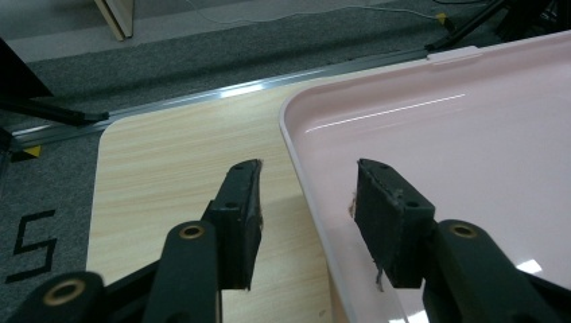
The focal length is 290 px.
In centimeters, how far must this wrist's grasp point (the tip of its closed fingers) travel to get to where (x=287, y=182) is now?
12.2

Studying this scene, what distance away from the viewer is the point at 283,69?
3.784ft

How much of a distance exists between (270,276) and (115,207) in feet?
0.43

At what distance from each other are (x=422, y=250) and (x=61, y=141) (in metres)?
1.23

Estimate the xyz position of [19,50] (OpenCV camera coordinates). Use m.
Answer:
(-1.141, -0.478, 1.245)

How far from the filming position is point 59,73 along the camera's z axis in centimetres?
117.2

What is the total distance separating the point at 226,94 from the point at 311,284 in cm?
93.9

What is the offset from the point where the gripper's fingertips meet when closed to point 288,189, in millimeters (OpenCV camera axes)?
(-7, 14, 119)

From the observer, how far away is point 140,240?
0.698 feet

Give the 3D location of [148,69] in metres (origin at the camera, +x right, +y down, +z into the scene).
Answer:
(-0.548, -0.372, 1.168)

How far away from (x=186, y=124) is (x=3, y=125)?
1185 millimetres

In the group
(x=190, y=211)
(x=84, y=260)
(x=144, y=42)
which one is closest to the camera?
(x=190, y=211)

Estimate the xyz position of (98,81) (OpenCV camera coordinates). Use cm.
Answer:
(-73.5, -31.7, 114.4)

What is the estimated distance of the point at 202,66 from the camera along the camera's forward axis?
1170mm

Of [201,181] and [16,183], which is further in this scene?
[16,183]

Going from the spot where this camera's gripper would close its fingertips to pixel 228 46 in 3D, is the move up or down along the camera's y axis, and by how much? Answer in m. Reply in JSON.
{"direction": "up", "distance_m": 0.495}

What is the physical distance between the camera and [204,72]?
1.15 m

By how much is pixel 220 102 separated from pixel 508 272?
25.9 centimetres

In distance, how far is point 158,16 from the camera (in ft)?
4.42

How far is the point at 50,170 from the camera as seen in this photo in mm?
947

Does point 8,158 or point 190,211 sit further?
point 8,158

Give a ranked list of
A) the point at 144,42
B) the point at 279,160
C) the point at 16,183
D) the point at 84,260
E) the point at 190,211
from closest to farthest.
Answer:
the point at 190,211
the point at 279,160
the point at 84,260
the point at 16,183
the point at 144,42

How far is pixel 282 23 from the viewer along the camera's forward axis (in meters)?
1.30

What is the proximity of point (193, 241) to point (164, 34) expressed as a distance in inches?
56.71

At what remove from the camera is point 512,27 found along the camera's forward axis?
3.939 ft

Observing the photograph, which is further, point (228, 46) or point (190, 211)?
point (228, 46)

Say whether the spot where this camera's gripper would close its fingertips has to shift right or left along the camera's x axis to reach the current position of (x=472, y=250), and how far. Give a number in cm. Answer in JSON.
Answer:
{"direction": "right", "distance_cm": 3.0}
